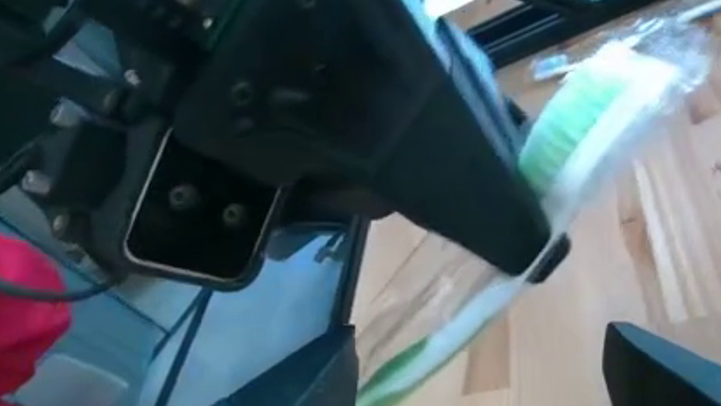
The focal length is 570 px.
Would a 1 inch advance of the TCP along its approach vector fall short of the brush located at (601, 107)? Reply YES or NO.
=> NO
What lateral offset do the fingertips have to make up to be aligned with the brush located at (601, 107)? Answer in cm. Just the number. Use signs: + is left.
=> -2.0
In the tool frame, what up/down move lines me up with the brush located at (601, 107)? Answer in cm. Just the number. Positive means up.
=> 4.3
